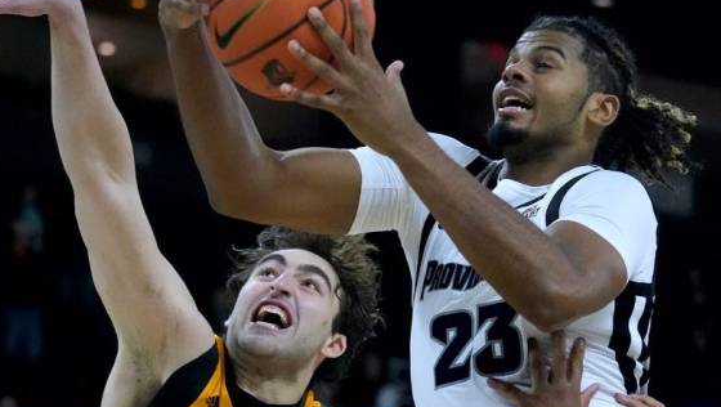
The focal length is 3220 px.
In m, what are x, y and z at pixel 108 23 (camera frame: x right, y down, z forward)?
(-2.58, -1.84, 33.04)

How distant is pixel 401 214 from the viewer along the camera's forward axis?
27.9 feet

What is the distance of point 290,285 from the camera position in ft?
36.3

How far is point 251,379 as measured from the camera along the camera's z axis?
10.8 metres

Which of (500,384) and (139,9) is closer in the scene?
(500,384)

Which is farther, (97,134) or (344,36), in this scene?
(97,134)

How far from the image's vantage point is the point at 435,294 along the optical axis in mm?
8055

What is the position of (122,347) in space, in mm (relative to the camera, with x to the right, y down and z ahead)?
(-748, 452, 10162)

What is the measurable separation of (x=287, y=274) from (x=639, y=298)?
329 centimetres

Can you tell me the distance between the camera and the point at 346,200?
842 centimetres

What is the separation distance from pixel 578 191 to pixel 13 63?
2438cm

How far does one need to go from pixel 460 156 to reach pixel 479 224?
65.2 inches

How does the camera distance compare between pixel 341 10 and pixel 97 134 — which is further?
pixel 97 134

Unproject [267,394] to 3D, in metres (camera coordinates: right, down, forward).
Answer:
(-0.31, 0.64, 10.86)

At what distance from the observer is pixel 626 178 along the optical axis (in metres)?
8.05

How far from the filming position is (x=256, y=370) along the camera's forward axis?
35.5ft

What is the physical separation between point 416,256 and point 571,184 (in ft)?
2.06

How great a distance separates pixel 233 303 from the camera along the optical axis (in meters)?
12.5

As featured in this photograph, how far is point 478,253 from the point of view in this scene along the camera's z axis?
6.89 metres

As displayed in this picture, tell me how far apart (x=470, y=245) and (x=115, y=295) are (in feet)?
10.3

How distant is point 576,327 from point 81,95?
223 cm

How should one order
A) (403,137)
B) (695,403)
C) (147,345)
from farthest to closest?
(695,403), (147,345), (403,137)

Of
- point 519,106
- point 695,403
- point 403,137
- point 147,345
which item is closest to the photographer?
point 403,137
